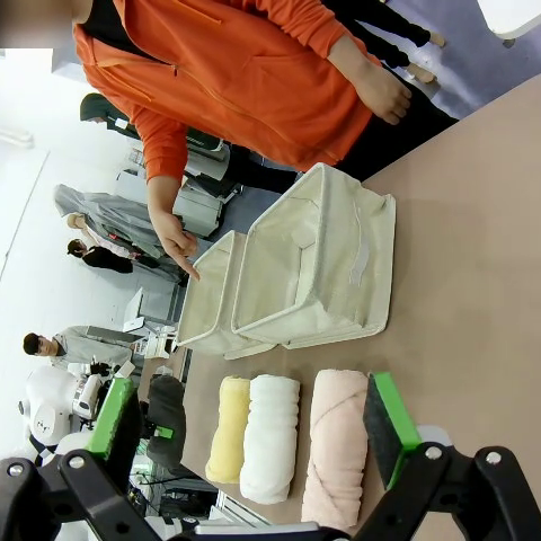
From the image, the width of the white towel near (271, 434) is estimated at 8.1 cm.
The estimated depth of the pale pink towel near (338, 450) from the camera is 46.7 cm.
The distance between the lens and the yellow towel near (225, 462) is 72.4 cm.
